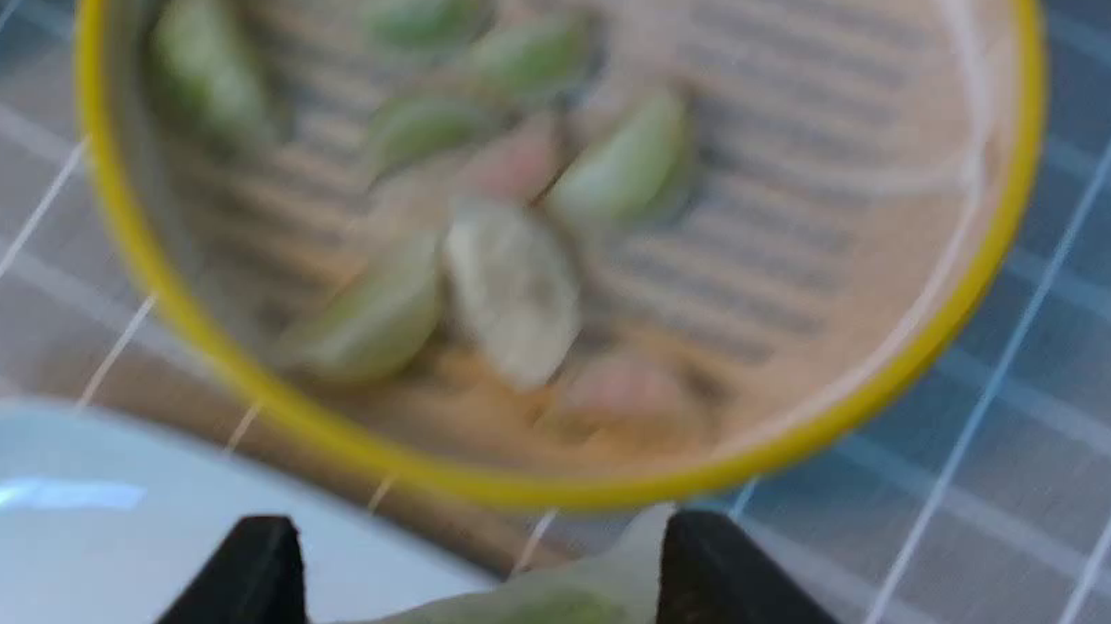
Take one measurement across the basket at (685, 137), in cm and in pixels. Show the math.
Physical size ~ 25.4 cm
Edge pixels: (88, 137), (1040, 137)
Size in pixels = 1040 - 88 = 952 px
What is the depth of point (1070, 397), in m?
0.38
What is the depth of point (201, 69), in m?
0.36
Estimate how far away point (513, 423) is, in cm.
34.8
